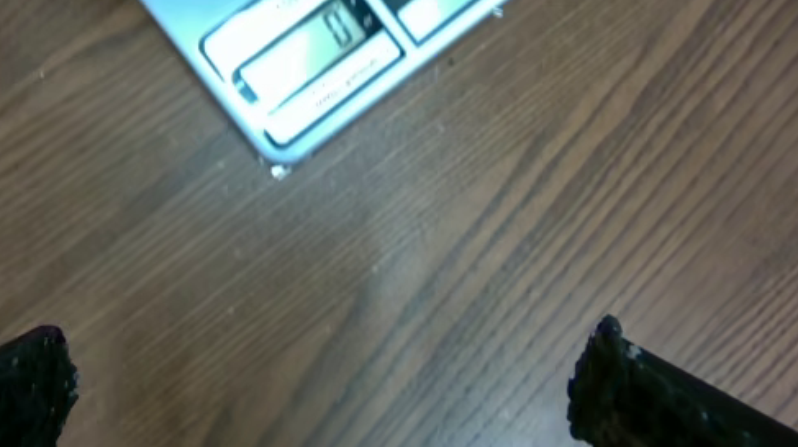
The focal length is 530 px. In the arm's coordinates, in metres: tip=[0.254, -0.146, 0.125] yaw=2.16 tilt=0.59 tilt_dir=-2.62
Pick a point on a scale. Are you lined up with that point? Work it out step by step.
Scale: pixel (349, 22)
Where the gripper would land: (317, 291)
Gap right in the image ~ 0.011 m
Gap up in the image ~ 0.112 m
Image right, in the arm's axes = (cos(yaw), sin(yaw)) = (cos(2.16), sin(2.16)) = (-0.556, 0.831)
Image up, in the arm's axes = (-sin(yaw), cos(yaw)) = (-0.831, -0.556)
Move = gap right * image right + gap up * image up = 0.011 * (-0.556, 0.831) + 0.112 * (-0.831, -0.556) = (-0.099, -0.053) m
Goal = tip + move = (0.254, -0.146) + (-0.099, -0.053) = (0.155, -0.199) m
Length of the move = sqrt((-0.099)**2 + (-0.053)**2) = 0.112 m
Lined up (within 0.02 m)? 0.112 >= 0.02, so no
